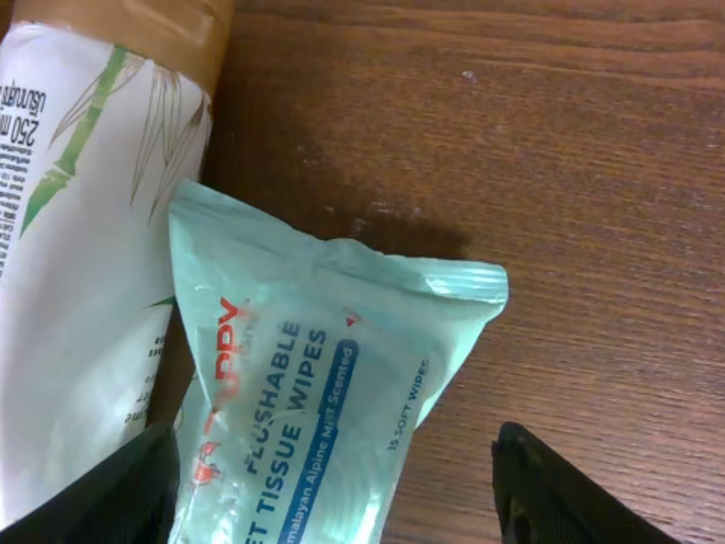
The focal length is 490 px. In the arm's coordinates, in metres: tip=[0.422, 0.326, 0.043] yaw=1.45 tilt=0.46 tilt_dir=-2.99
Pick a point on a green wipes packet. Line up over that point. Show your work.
Green wipes packet: pixel (336, 327)
Where the gripper would land: (332, 439)
Gap right in the picture ≈ 0.000 m
Gap up in the picture ≈ 0.023 m
Picture right, in the arm's axes = (cos(yaw), sin(yaw)) = (cos(1.45), sin(1.45)) = (0.121, 0.993)
Picture up, in the arm's axes = (-sin(yaw), cos(yaw)) = (-0.993, 0.121)
Move = gap right × picture right + gap up × picture up = 0.000 × (0.121, 0.993) + 0.023 × (-0.993, 0.121) = (-0.023, 0.003) m
Goal = tip + move = (0.422, 0.326) + (-0.023, 0.003) = (0.399, 0.329) m
Distance to move = √((-0.023)² + 0.003²) = 0.023 m
Lined up before moving (within 0.02 m)? 0.023 ≥ 0.02, so no
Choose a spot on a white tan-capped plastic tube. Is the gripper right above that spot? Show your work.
White tan-capped plastic tube: pixel (100, 115)
Where the gripper would land: (332, 439)
Gap right in the picture ≈ -0.049 m
Gap up in the picture ≈ 0.068 m
Picture right, in the arm's axes = (cos(yaw), sin(yaw)) = (cos(1.45), sin(1.45)) = (0.121, 0.993)
Picture up, in the arm's axes = (-sin(yaw), cos(yaw)) = (-0.993, 0.121)
Move = gap right × picture right + gap up × picture up = -0.049 × (0.121, 0.993) + 0.068 × (-0.993, 0.121) = (-0.073, -0.040) m
Goal = tip + move = (0.422, 0.326) + (-0.073, -0.040) = (0.349, 0.286) m
Distance to move = √((-0.073)² + (-0.040)²) = 0.083 m
Lined up (within 0.02 m)? 0.083 ≥ 0.02, so no
